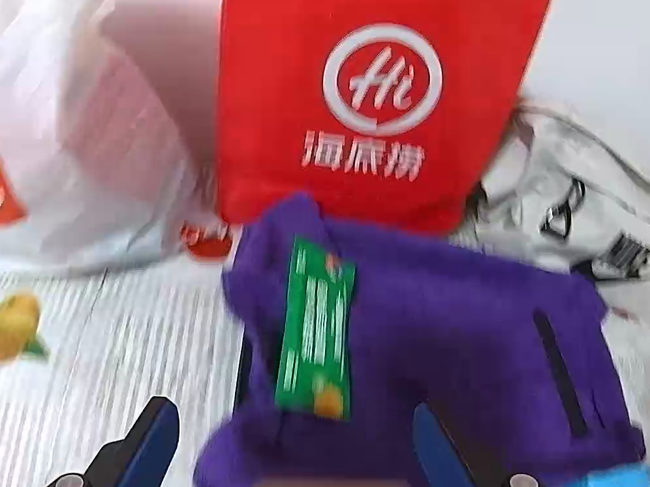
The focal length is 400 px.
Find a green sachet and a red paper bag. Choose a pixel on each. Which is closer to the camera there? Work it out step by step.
Green sachet: pixel (316, 336), depth ≈ 26.8 cm
Red paper bag: pixel (368, 68), depth ≈ 23.6 cm
Depths: 23.6 < 26.8
Closer to the camera: red paper bag
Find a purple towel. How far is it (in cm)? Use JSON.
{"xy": [433, 341], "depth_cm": 30.7}
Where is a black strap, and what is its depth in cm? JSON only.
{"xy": [557, 371], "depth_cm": 31.0}
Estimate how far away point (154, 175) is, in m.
0.26
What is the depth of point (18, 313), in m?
0.26
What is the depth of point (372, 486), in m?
0.18
